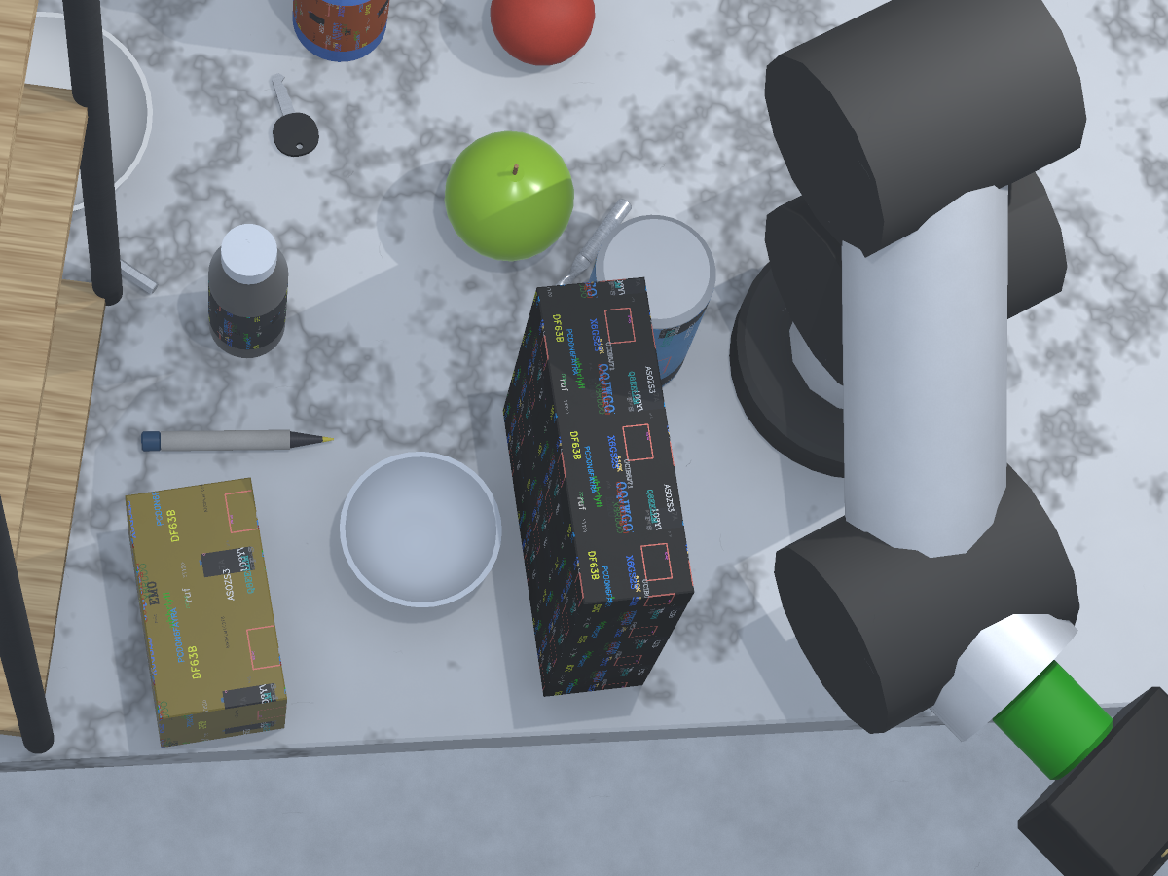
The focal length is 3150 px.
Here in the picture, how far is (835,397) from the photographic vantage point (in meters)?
1.77

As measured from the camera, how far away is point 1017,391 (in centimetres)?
183.9

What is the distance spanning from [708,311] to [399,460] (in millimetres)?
210

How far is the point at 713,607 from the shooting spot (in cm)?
177.8

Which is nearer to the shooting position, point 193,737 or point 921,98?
point 921,98

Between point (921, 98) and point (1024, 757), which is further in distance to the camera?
point (1024, 757)

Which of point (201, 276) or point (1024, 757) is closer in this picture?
point (201, 276)

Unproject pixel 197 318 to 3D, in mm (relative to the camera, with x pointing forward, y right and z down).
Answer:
(1796, -221, -68)

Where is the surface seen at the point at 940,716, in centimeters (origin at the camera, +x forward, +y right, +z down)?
(163.6, 18.5, 14.5)

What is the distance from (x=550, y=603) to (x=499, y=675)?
87 millimetres

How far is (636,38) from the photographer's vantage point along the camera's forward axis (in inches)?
74.05

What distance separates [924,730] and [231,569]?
118.0cm

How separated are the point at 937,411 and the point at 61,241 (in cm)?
43.9

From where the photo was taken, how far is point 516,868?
266.3 centimetres

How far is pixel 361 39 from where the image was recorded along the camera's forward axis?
183.1 centimetres

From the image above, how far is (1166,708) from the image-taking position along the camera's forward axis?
5.371 ft

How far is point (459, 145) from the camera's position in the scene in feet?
6.06

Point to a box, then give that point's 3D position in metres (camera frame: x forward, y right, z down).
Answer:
(596, 487), at (1.579, 0.006, 0.025)
